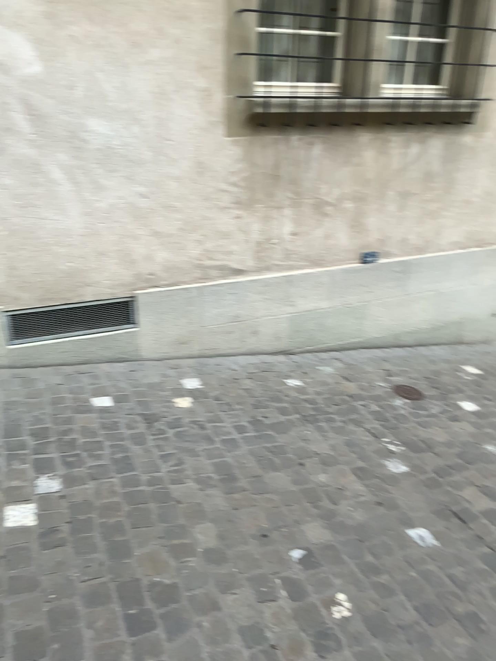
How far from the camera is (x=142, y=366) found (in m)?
3.13

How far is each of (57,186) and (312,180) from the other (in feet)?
4.68

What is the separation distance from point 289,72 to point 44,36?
1372 mm

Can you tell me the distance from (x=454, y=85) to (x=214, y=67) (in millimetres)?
1696

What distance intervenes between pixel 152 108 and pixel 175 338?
50.4 inches

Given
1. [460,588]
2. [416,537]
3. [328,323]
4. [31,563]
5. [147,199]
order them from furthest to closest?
[328,323] → [147,199] → [416,537] → [460,588] → [31,563]

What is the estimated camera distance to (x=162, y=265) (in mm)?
3047

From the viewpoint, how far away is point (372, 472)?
254cm

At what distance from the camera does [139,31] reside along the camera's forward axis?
259cm

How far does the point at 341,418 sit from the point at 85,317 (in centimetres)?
149

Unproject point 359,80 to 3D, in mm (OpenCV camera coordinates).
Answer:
(676, -1468, 3299)

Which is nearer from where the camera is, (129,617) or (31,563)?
(129,617)

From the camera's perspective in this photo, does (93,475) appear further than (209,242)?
No

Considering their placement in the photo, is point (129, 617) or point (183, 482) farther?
point (183, 482)

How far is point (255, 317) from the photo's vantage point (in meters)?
3.42

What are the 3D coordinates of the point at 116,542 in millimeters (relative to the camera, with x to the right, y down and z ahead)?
(-460, 772, 1926)

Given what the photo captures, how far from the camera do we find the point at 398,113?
3.14 meters

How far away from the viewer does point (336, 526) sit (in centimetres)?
218

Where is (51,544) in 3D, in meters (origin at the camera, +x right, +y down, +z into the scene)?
(-0.67, 0.76, 1.88)

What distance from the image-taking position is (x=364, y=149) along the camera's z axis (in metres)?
3.29

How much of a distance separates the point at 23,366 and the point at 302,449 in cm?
154

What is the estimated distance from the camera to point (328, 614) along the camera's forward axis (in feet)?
5.87

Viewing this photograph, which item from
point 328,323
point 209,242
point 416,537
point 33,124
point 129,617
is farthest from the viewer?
point 328,323
